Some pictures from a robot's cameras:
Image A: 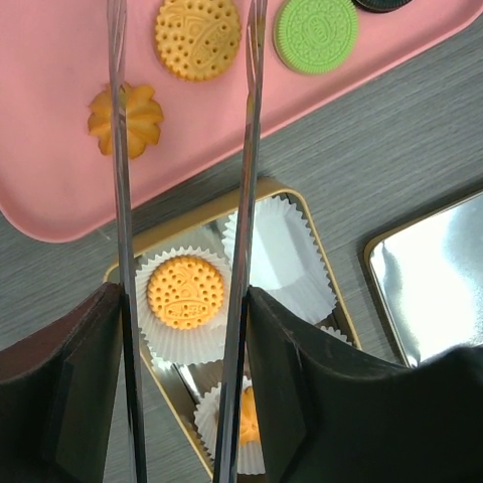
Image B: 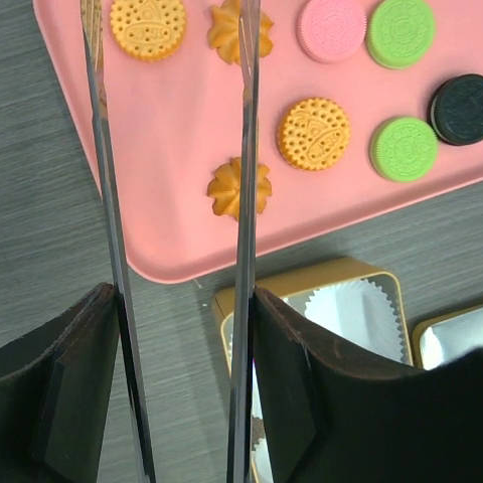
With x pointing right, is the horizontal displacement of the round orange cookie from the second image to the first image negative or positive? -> negative
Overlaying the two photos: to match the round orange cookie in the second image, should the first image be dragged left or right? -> right
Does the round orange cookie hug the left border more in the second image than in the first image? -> no
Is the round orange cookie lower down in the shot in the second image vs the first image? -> no
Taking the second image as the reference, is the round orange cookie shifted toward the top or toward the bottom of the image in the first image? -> toward the bottom
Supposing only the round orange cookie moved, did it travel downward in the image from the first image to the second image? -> no
